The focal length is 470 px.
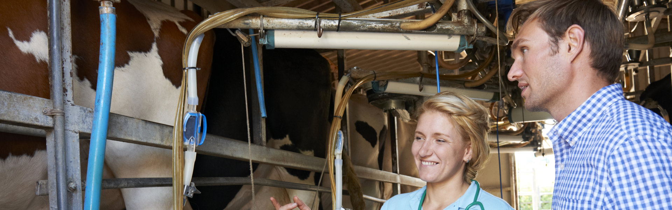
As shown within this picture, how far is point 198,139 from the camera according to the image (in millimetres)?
2066

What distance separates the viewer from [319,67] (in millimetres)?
4086

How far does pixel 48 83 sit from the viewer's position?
1969mm

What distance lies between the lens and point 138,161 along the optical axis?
7.50 feet

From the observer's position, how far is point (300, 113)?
3.83 meters

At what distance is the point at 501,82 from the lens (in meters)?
4.12

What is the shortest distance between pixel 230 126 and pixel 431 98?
6.26 ft

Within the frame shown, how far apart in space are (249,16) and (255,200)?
189cm

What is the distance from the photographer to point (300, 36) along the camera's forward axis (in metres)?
2.21

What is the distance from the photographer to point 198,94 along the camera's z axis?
2777 mm

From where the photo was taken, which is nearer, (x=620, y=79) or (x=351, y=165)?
(x=351, y=165)

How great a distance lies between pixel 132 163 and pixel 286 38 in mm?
954

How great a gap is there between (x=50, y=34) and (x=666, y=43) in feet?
15.7

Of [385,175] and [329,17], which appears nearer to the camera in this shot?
[329,17]

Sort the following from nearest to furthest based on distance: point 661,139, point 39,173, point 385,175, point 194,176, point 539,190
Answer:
point 661,139 → point 39,173 → point 194,176 → point 385,175 → point 539,190

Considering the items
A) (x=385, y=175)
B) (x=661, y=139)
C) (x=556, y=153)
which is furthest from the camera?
(x=385, y=175)

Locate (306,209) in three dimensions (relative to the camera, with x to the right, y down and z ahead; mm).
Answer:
(-115, 403, 1834)

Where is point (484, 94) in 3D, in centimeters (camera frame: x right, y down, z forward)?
(123, -9, 392)

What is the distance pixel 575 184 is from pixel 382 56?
6370 millimetres

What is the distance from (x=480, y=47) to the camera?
369cm

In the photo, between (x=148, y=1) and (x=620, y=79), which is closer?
(x=148, y=1)

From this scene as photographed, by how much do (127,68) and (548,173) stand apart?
2006 centimetres

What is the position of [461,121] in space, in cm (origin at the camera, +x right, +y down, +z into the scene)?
(48, 6, 180)
